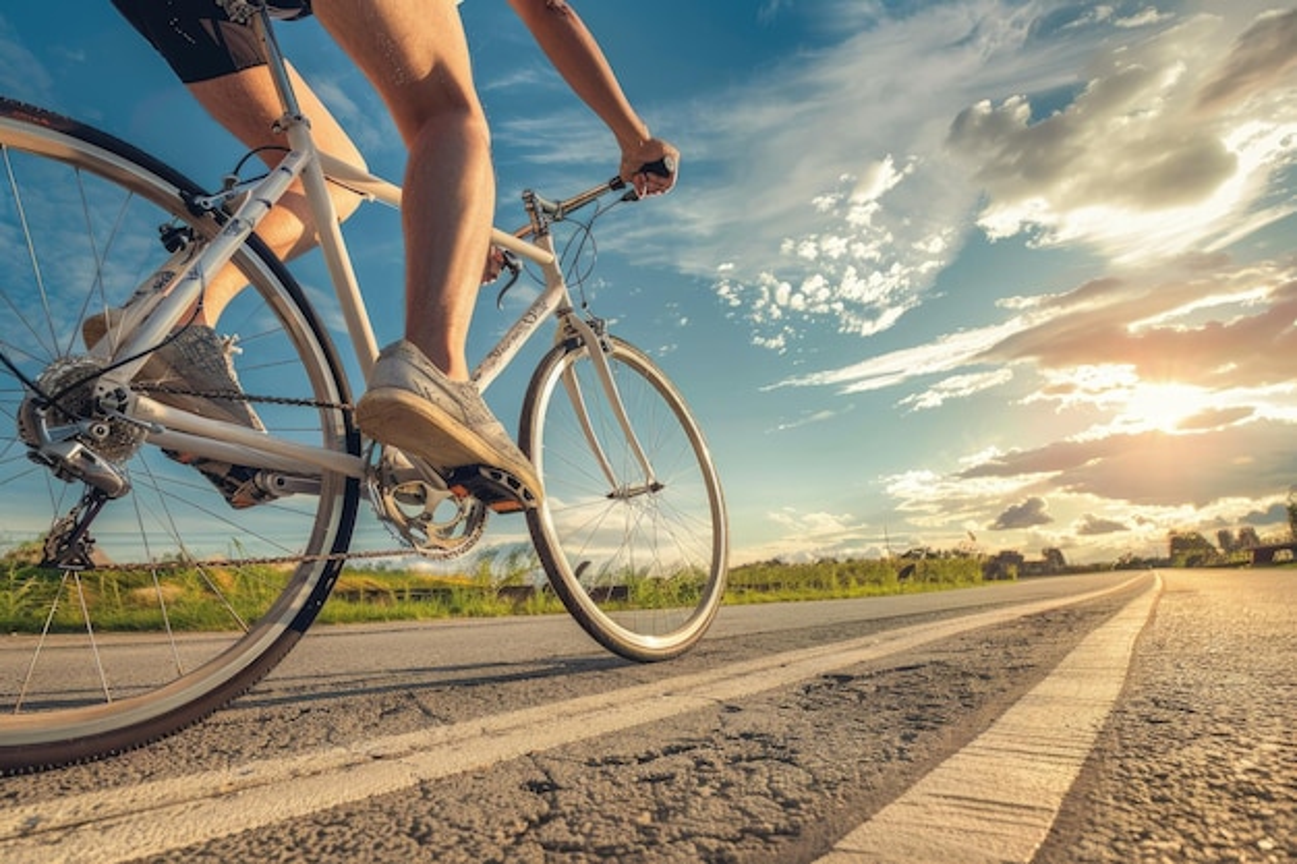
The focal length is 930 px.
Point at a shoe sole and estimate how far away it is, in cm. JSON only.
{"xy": [429, 434], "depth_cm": 114.4}
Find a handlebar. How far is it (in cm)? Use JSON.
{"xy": [583, 199], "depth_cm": 199.1}
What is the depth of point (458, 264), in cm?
120.6
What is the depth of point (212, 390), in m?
1.191
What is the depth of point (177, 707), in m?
1.030
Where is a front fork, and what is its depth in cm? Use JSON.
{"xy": [618, 407], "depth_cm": 205.6}
